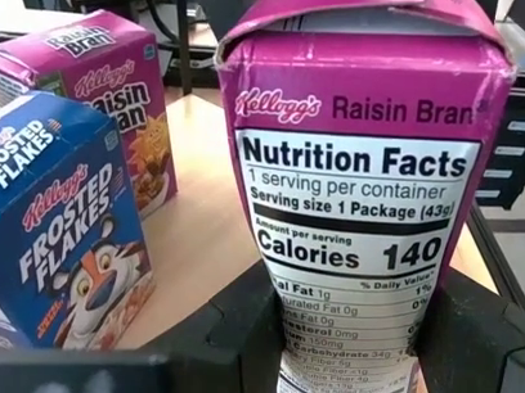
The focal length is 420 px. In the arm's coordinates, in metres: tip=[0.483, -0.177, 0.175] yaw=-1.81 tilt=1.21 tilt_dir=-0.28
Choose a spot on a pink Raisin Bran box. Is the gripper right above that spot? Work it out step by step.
Pink Raisin Bran box: at (355, 157)
Where the gripper would land: (351, 270)
Gap right in the image ≈ -0.009 m
Gap up in the image ≈ -0.018 m (measured in the arm's xy plane; from this camera angle, the point appears above the landing spot)
Image right, in the arm's axes = (cos(yaw), sin(yaw)) = (cos(-1.81), sin(-1.81)) = (-0.237, -0.972)
Image up, in the arm's axes = (-sin(yaw), cos(yaw)) = (0.972, -0.237)
Move = gap right × image right + gap up × image up = -0.009 × (-0.237, -0.972) + (-0.018) × (0.972, -0.237) = (-0.015, 0.013) m
Goal = tip + move = (0.483, -0.177) + (-0.015, 0.013) = (0.468, -0.164) m
Length of the move = √((-0.015)² + 0.013²) = 0.01985 m
Lined up (within 0.02 m)? 0.01985 < 0.02, so yes
